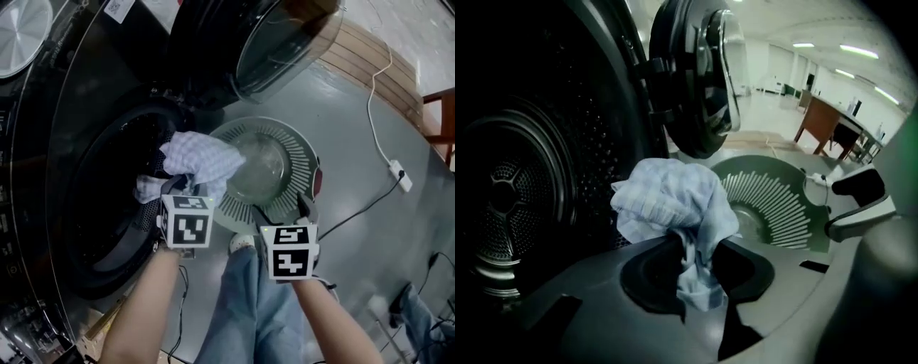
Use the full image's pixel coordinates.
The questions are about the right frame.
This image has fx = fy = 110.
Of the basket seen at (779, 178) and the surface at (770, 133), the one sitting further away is the surface at (770, 133).
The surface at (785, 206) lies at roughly 28.8 centimetres from the camera.
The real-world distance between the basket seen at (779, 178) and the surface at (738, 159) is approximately 15.2 centimetres.
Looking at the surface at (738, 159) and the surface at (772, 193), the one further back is the surface at (772, 193).
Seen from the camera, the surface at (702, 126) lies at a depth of 18.2 centimetres.
